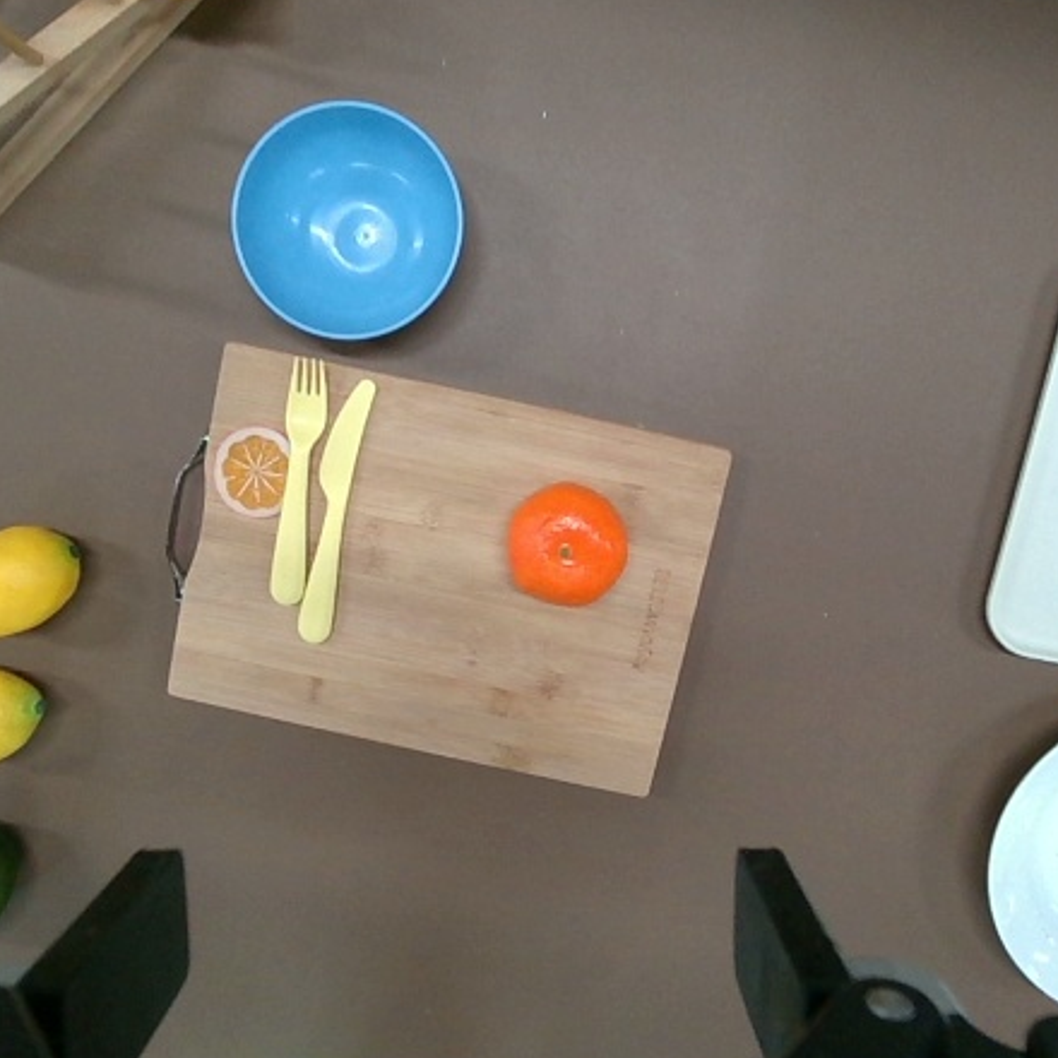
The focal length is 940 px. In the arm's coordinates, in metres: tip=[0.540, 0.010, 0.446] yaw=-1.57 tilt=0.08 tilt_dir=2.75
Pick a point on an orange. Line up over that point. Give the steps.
Orange: at (566, 530)
Where the gripper would land: (525, 513)
Offset right in the picture ≈ 0.023 m
Offset up in the picture ≈ -0.009 m
Picture right, in the arm's axes = (cos(yaw), sin(yaw)) = (cos(-1.57), sin(-1.57)) = (0.001, -1.000)
Picture up, in the arm's axes = (-sin(yaw), cos(yaw)) = (1.000, 0.001)
Move = offset right * picture right + offset up * picture up = 0.023 * (0.001, -1.000) + (-0.009) * (1.000, 0.001) = (-0.009, -0.023) m
Target = tip + move = (0.540, 0.010) + (-0.009, -0.023) = (0.531, -0.013) m
Length of the move = sqrt((-0.009)^2 + (-0.023)^2) = 0.025 m
Lined up before the move (within 0.02 m)? 0.025 >= 0.02, so no
